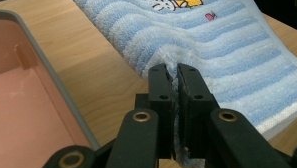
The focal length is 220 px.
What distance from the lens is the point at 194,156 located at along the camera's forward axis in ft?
0.276

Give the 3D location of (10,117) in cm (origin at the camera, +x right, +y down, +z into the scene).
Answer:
(-16.3, 3.9, 25.8)

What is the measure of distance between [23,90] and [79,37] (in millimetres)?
127

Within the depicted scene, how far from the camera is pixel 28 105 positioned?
0.269 m

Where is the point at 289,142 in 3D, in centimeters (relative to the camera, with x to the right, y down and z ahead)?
(16.2, 6.7, 25.1)

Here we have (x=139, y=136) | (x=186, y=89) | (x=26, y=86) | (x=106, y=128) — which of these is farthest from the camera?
(x=26, y=86)

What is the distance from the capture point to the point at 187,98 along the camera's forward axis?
81 mm

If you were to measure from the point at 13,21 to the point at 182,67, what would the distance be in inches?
9.45

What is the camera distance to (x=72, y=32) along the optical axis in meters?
0.372

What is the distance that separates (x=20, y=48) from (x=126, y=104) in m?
0.159

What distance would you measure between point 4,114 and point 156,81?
0.807 ft

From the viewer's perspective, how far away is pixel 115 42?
0.143m

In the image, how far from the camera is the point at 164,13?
17.5 cm

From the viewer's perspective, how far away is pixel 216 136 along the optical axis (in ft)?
0.220

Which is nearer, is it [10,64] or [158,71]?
[158,71]

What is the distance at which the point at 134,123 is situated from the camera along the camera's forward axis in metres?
0.067

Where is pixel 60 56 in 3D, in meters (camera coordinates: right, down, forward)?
(-0.135, -0.042, 0.331)

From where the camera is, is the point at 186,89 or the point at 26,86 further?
the point at 26,86

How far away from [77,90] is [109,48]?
0.305 ft

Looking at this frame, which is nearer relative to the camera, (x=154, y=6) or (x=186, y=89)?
(x=186, y=89)

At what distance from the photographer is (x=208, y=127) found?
7.5 cm

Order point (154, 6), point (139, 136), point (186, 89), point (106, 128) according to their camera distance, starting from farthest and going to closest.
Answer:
point (106, 128) → point (154, 6) → point (186, 89) → point (139, 136)

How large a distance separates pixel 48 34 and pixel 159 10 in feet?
0.864
